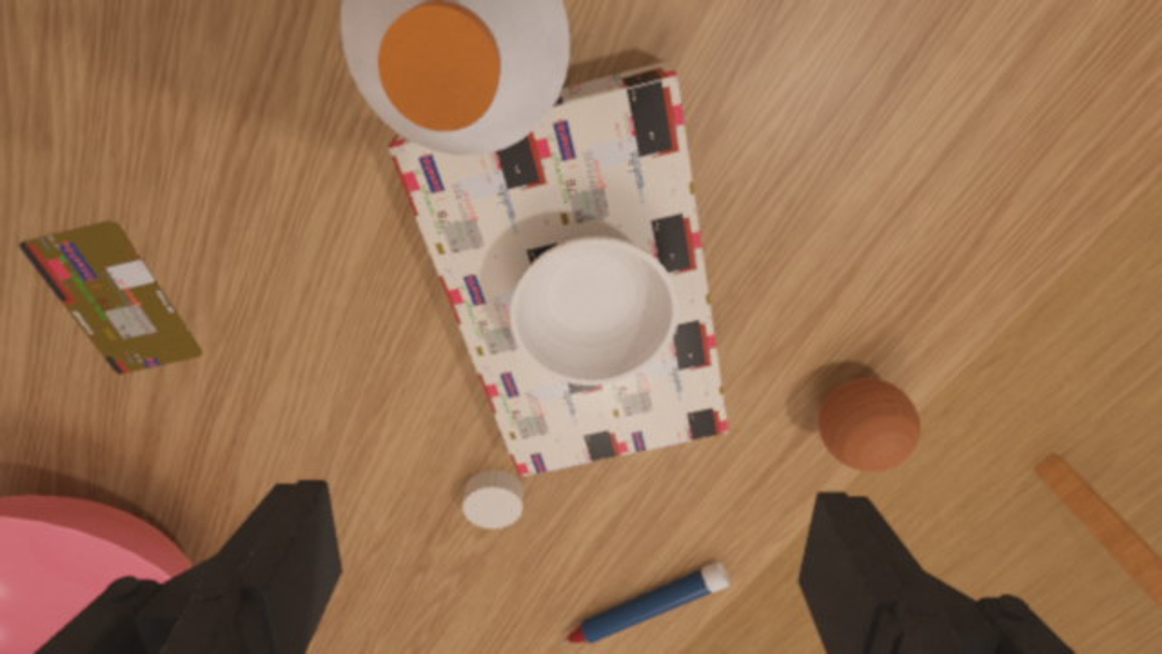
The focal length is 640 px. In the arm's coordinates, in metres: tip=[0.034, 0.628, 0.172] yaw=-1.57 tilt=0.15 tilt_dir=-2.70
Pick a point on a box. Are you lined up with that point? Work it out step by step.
Box: pixel (552, 198)
Spot straight below the gripper: (553, 204)
Offset right in the picture ≈ 0.000 m
Offset up in the picture ≈ 0.003 m
Picture right, in the arm's axes = (cos(yaw), sin(yaw)) = (cos(-1.57), sin(-1.57)) = (0.001, -1.000)
Picture up, in the arm's axes = (-sin(yaw), cos(yaw)) = (1.000, 0.001)
Move = offset right × picture right + offset up × picture up = 0.000 × (0.001, -1.000) + 0.003 × (1.000, 0.001) = (0.003, 0.000) m
Goal = tip + move = (0.034, 0.628) + (0.003, 0.000) = (0.037, 0.628) m
Distance to move = √(0.003² + 0.000²) = 0.003 m
Lined up (within 0.02 m)? 0.003 < 0.02, so yes
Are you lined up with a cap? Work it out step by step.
Cap: pixel (492, 498)
Spot straight below the gripper: (553, 204)
Offset right in the picture ≈ -0.038 m
Offset up in the picture ≈ -0.209 m
Picture right, in the arm's axes = (cos(yaw), sin(yaw)) = (cos(-1.57), sin(-1.57)) = (0.001, -1.000)
Picture up, in the arm's axes = (-sin(yaw), cos(yaw)) = (1.000, 0.001)
Move = offset right × picture right + offset up × picture up = -0.038 × (0.001, -1.000) + (-0.209) × (1.000, 0.001) = (-0.209, 0.038) m
Goal = tip + move = (0.034, 0.628) + (-0.209, 0.038) = (-0.175, 0.666) m
Distance to move = √((-0.209)² + 0.038²) = 0.212 m
Lined up (within 0.02 m)? 0.212 ≥ 0.02, so no
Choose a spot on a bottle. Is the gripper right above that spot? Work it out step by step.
Bottle: pixel (458, 68)
Spot straight below the gripper: (553, 204)
Offset right in the picture ≈ -0.026 m
Offset up in the picture ≈ 0.081 m
Picture right, in the arm's axes = (cos(yaw), sin(yaw)) = (cos(-1.57), sin(-1.57)) = (0.001, -1.000)
Picture up, in the arm's axes = (-sin(yaw), cos(yaw)) = (1.000, 0.001)
Move = offset right × picture right + offset up × picture up = -0.026 × (0.001, -1.000) + 0.081 × (1.000, 0.001) = (0.081, 0.026) m
Goal = tip + move = (0.034, 0.628) + (0.081, 0.026) = (0.115, 0.654) m
Distance to move = √(0.081² + 0.026²) = 0.085 m
Lined up (within 0.02 m)? 0.085 ≥ 0.02, so no
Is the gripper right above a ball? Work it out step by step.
Ball: pixel (868, 424)
Spot straight below the gripper: (553, 204)
Offset right in the picture ≈ 0.179 m
Offset up in the picture ≈ -0.123 m
Picture right, in the arm's axes = (cos(yaw), sin(yaw)) = (cos(-1.57), sin(-1.57)) = (0.001, -1.000)
Picture up, in the arm's axes = (-sin(yaw), cos(yaw)) = (1.000, 0.001)
Move = offset right × picture right + offset up × picture up = 0.179 × (0.001, -1.000) + (-0.123) × (1.000, 0.001) = (-0.123, -0.179) m
Goal = tip + move = (0.034, 0.628) + (-0.123, -0.179) = (-0.089, 0.449) m
Distance to move = √((-0.123)² + (-0.179)²) = 0.217 m
Lined up (within 0.02 m)? 0.217 ≥ 0.02, so no
